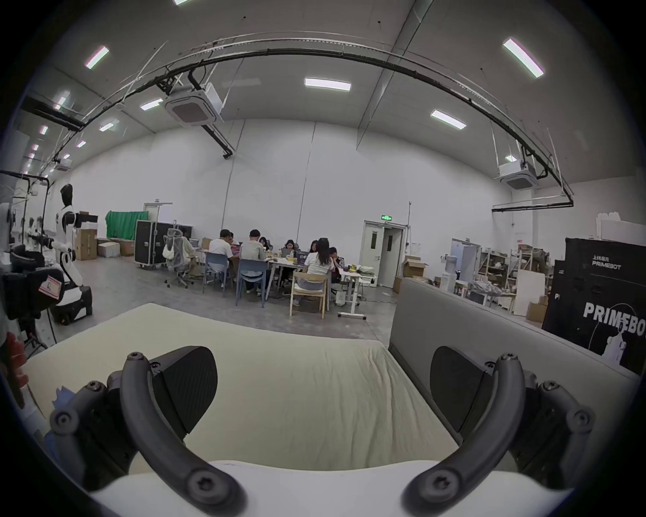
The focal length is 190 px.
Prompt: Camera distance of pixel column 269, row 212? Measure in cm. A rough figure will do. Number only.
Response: 585

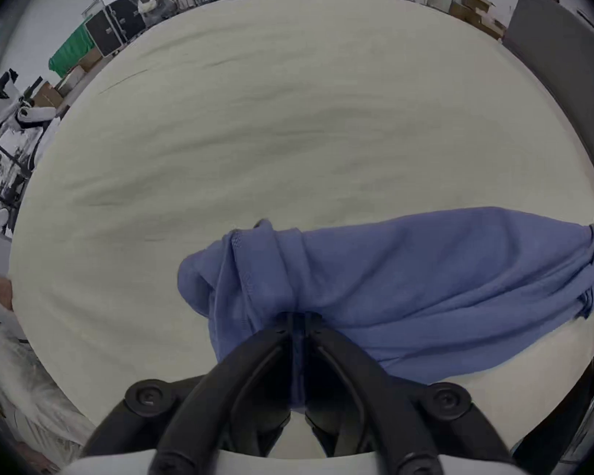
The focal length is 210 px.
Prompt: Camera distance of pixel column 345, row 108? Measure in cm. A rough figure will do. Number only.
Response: 18

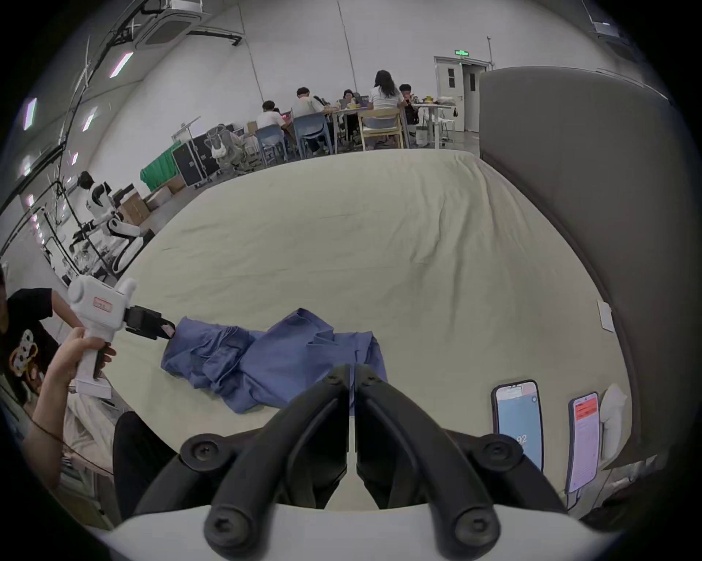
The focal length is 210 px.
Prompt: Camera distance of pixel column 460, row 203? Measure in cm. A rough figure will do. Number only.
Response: 54

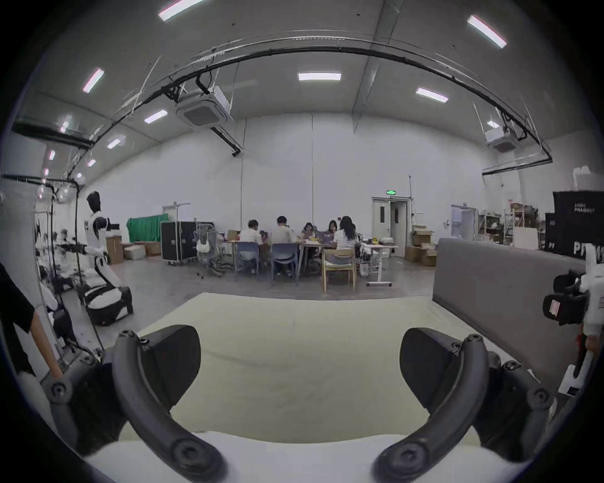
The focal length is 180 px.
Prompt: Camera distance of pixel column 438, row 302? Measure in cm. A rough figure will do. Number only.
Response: 111

